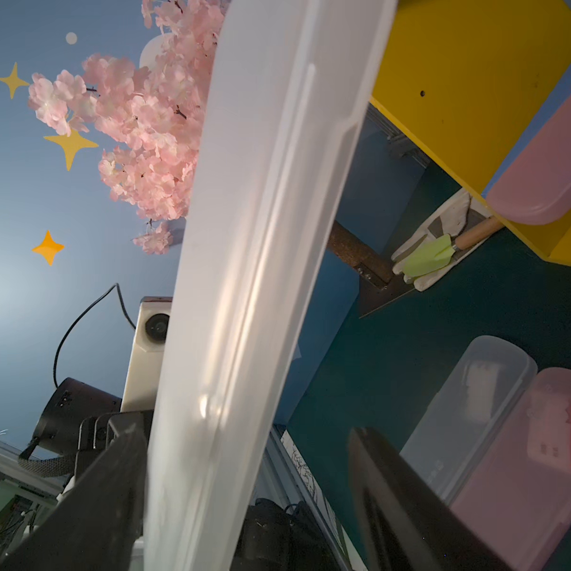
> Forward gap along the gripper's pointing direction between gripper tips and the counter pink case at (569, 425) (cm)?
Approximately 15.3 cm.
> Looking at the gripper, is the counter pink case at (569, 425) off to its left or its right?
Right.
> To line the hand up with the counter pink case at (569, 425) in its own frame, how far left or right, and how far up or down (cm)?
Right 31.3 cm, down 17.8 cm.
